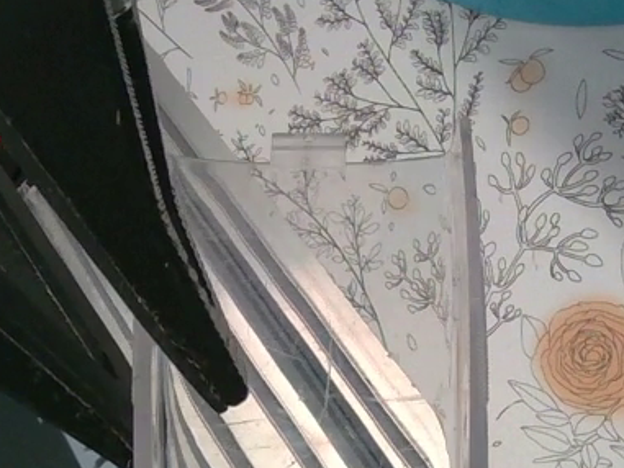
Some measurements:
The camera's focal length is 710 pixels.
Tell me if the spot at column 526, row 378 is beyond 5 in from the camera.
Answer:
yes
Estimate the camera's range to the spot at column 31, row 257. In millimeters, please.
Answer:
116 mm
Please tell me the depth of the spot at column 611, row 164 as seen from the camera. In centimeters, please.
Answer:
24.9 cm
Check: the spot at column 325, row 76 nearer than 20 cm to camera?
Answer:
no
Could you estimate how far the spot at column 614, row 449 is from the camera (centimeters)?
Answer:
23.6 cm
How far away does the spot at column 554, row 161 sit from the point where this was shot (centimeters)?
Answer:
26.0 cm
